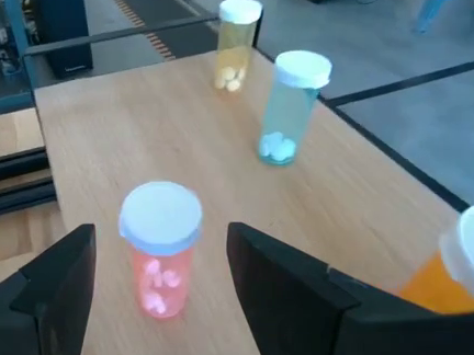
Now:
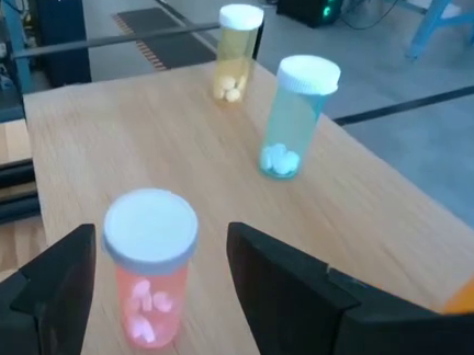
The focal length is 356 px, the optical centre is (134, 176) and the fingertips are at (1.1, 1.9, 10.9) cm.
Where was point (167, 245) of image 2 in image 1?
[174, 229]
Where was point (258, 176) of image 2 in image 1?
[256, 163]
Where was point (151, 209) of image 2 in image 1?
[161, 198]
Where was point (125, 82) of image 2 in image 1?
[130, 74]
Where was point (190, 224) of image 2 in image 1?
[194, 211]
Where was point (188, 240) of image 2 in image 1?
[193, 224]
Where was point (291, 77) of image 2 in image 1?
[285, 72]
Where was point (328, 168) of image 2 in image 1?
[323, 154]
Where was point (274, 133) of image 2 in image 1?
[271, 123]
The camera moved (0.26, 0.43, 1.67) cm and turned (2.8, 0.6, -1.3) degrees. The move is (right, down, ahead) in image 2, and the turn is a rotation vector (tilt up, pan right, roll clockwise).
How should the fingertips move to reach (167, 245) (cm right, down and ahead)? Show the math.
In image 1: (174, 229)
Lens distortion: small
With the camera's turn undone = (174, 229) rotated by (-2.8, -0.6, 1.3) degrees = (169, 248)
Shift in y = 248 - 245 = 3 px, too small to triangulate
Depth by eye ≈ 10.0 cm
Right of the camera = (x - centre x) * depth / focal length = (167 - 134) * 10.0 / 356 = 0.9 cm
Down from the camera = (y - centre y) * depth / focal length = (245 - 176) * 10.0 / 356 = 1.9 cm
From the fingertips = (right, down, depth) - fingertips = (0.9, 1.9, 10.0) - (1.1, 1.9, 10.9) = (-0.2, 0.0, -0.9) cm
Would closing now pinch that exact spot? yes
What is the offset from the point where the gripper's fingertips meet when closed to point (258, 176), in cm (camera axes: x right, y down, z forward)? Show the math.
In image 1: (256, 163)
Lens distortion: small
With the camera's turn undone = (256, 163) rotated by (-2.8, -0.6, 1.3) degrees = (252, 183)
Shift in y = 183 - 176 = 7 px, too small to triangulate
Depth by eye ≈ 19.9 cm
Right of the camera = (x - centre x) * depth / focal length = (258 - 134) * 19.9 / 356 = 6.9 cm
Down from the camera = (y - centre y) * depth / focal length = (176 - 176) * 19.9 / 356 = 0.0 cm
From the fingertips = (right, down, depth) - fingertips = (6.9, 0.0, 19.9) - (1.1, 1.9, 10.9) = (5.8, -1.9, 9.0) cm
Would closing now pinch that exact spot? no
